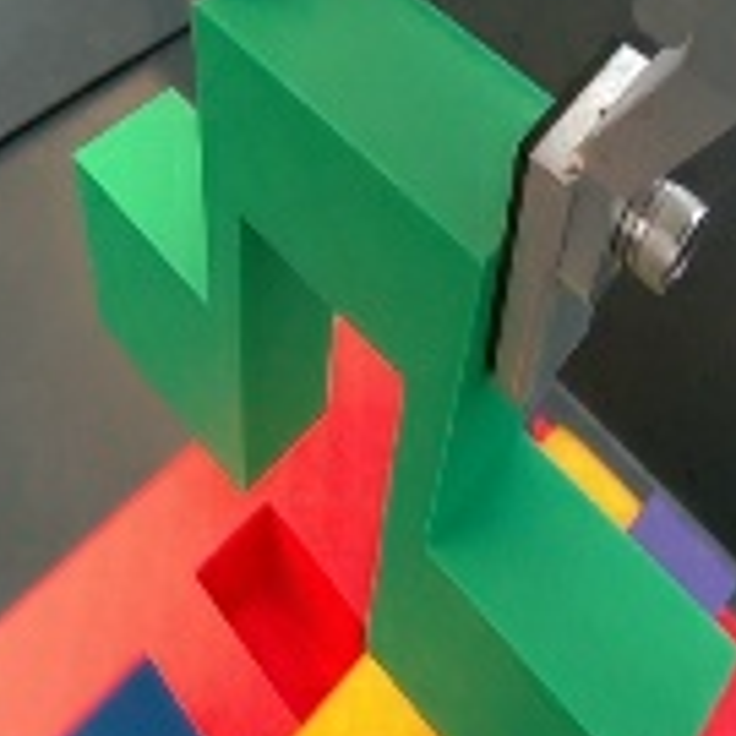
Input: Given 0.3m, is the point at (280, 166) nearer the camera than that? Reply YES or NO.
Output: YES
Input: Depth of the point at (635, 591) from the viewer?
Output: approx. 16.2cm
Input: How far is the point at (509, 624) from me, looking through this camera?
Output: approx. 15.6cm
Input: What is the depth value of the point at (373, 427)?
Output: approx. 32.5cm
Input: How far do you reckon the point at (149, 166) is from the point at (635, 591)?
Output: approx. 13.0cm
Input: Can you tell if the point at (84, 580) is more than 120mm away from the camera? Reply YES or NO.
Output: YES
